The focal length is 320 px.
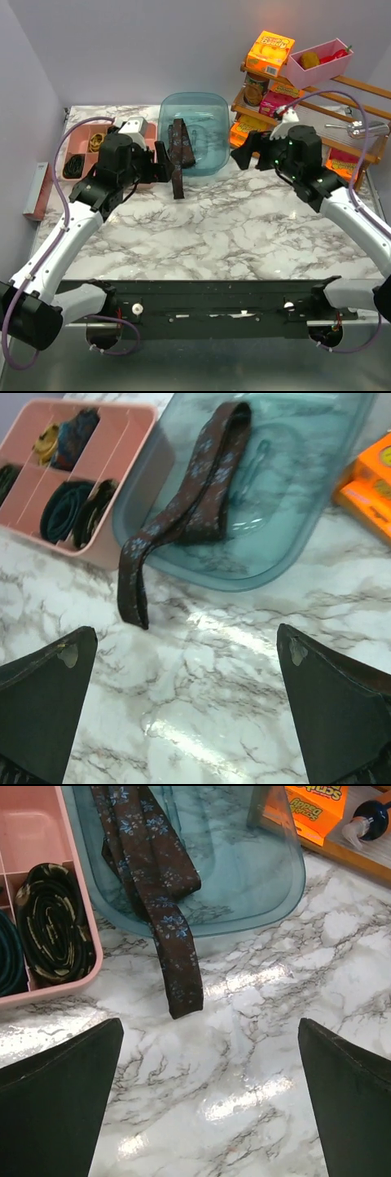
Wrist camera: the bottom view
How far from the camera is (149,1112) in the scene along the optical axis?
1.168 feet

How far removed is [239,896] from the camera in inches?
17.02

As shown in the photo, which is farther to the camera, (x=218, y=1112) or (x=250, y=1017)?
(x=250, y=1017)

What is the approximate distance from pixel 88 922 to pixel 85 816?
186 mm

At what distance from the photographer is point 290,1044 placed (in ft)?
1.347

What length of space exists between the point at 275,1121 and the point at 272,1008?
0.142m

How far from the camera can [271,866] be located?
454mm

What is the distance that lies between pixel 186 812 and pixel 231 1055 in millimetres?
327

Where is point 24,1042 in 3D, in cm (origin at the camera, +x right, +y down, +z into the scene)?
(-17.5, 6.4, 34.1)

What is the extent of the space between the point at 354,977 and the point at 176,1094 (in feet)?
0.994

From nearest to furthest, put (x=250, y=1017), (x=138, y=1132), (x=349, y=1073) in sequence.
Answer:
(x=349, y=1073) → (x=138, y=1132) → (x=250, y=1017)

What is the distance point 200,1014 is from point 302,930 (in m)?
0.192

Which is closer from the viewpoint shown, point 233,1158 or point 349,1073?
point 349,1073

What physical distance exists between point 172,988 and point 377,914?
0.372 metres

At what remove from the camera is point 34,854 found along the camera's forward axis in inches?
14.75

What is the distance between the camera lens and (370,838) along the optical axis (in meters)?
0.463

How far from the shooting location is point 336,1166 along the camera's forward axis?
0.098 meters

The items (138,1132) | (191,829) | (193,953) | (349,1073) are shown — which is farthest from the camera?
(191,829)

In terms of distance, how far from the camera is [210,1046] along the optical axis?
385 millimetres

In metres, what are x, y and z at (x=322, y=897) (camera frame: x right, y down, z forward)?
(0.189, -0.126, 0.466)

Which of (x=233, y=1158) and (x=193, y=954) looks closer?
(x=193, y=954)

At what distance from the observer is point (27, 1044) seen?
0.341m

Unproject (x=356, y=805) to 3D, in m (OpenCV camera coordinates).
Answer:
(0.255, -0.279, 0.486)
